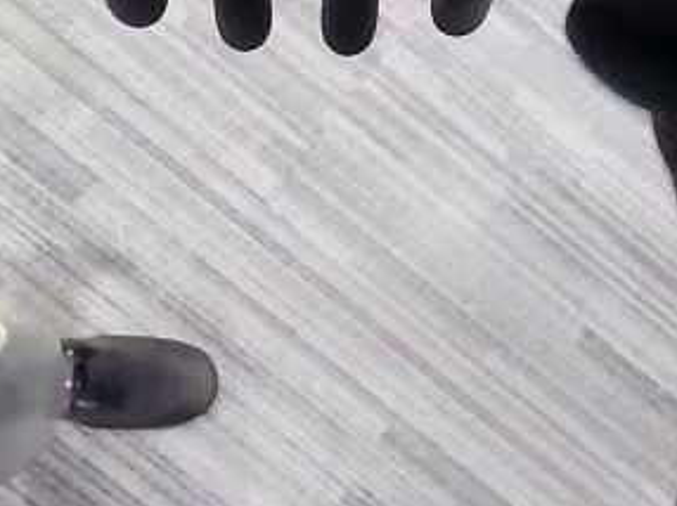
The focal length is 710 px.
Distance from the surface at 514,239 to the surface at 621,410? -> Roughly 0.172m
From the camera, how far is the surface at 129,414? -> Roughly 0.512m
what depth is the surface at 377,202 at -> Roughly 0.622m
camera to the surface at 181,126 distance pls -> Roughly 0.586m
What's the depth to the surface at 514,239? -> Roughly 0.652m
